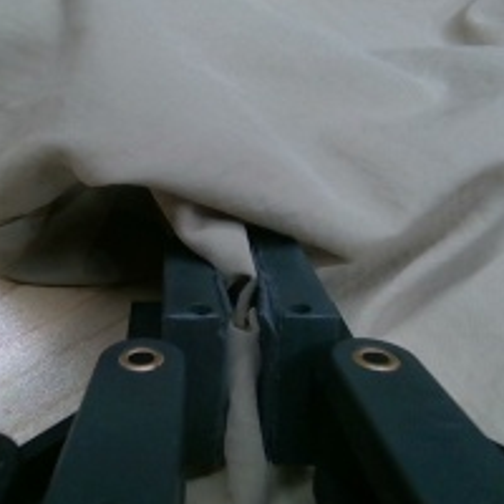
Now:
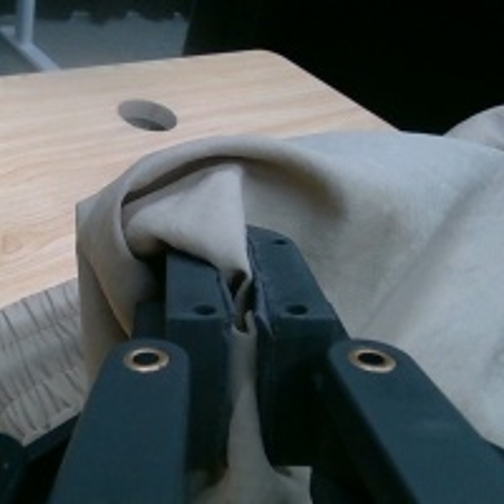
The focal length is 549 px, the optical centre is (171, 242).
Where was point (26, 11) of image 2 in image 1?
out of view
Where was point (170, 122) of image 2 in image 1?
out of view
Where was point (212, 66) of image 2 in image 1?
out of view
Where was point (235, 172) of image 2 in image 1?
moved
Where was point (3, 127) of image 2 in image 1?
out of view
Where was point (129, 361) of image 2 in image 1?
on the gripper
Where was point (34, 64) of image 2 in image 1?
out of view
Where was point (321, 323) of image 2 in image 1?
on the gripper
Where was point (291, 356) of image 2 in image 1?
on the gripper
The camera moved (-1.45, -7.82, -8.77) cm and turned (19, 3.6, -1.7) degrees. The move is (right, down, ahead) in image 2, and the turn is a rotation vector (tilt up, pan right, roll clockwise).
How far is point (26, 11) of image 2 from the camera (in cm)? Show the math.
Match in image 1: out of view, so can't triangulate
Depth ≈ 183.7 cm
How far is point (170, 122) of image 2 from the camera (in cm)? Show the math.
Match in image 1: out of view, so can't triangulate
Depth ≈ 45.0 cm
